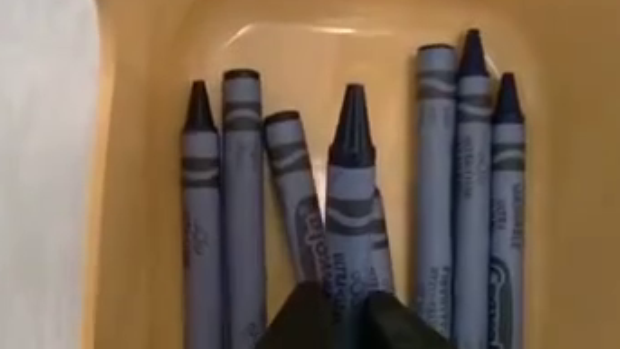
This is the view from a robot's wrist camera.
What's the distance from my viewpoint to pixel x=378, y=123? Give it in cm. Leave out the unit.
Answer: 13.8
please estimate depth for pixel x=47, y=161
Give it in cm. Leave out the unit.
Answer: 12.9
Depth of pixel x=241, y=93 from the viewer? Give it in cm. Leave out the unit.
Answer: 12.5
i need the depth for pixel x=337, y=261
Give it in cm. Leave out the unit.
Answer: 10.1
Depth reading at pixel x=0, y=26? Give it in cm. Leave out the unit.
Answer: 13.0
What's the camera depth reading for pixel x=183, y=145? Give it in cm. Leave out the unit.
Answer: 12.3
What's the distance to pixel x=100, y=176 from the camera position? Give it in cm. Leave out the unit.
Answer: 8.9
